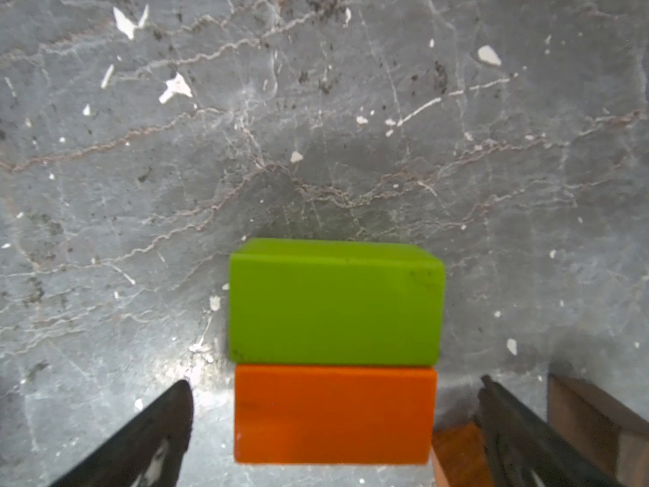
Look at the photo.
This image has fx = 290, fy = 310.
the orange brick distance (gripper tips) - 1 cm
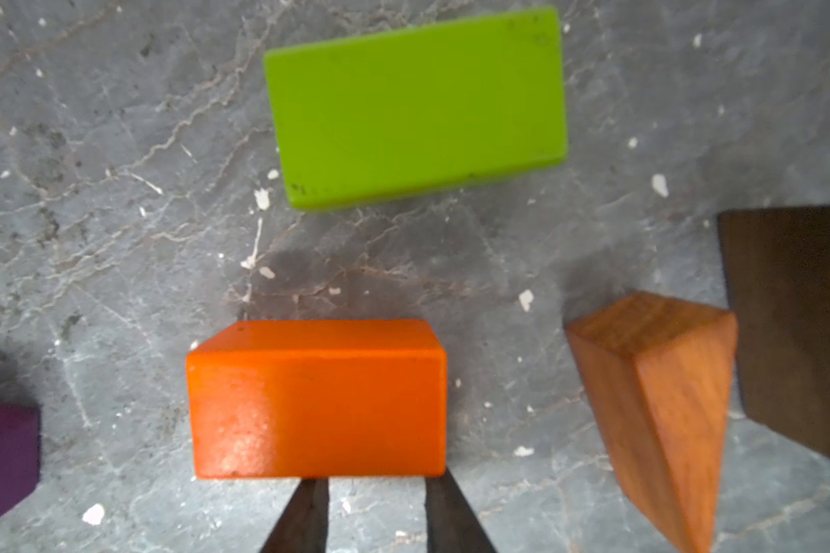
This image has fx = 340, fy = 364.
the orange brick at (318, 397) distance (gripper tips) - 4 cm
